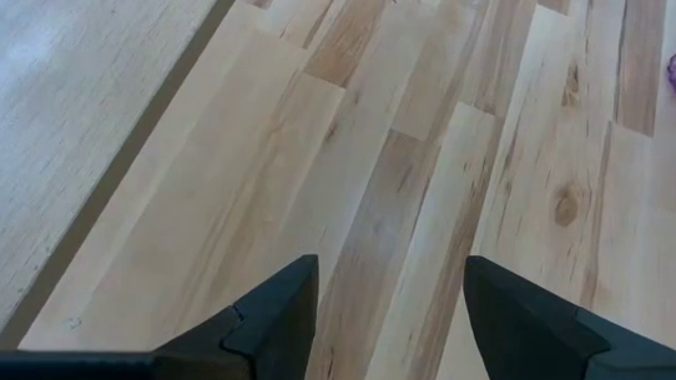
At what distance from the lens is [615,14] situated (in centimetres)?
39.5

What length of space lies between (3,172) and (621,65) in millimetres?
459

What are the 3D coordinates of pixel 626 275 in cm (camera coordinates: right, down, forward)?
(22.1, 6.6, 29.3)

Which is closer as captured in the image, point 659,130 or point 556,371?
point 556,371

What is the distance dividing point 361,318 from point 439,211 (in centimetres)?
9.8

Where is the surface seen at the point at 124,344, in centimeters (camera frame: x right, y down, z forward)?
(-12.9, 9.4, 24.7)

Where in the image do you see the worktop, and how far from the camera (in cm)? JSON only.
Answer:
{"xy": [383, 165], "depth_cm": 30.8}

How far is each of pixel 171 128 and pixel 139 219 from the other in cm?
7.1

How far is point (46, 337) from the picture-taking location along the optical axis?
0.245 metres

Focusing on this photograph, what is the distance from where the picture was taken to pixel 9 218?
0.126 meters

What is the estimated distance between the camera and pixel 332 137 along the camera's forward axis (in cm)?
31.3

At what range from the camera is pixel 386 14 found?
0.364m

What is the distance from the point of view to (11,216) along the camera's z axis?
12.6cm

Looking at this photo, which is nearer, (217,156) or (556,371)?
(556,371)

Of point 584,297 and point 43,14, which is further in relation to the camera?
point 584,297

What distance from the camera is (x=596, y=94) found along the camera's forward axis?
35.5cm

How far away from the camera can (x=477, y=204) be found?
0.303 meters

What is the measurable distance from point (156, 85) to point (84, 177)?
40mm
